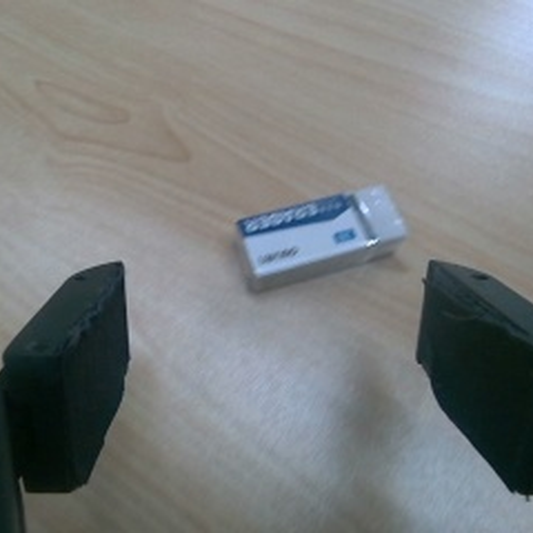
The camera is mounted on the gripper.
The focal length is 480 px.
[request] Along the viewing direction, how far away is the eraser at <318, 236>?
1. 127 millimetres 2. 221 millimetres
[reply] 1
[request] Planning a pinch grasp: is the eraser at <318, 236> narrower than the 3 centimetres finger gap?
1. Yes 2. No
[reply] 1
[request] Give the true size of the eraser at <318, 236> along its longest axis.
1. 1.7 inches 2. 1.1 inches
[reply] 1
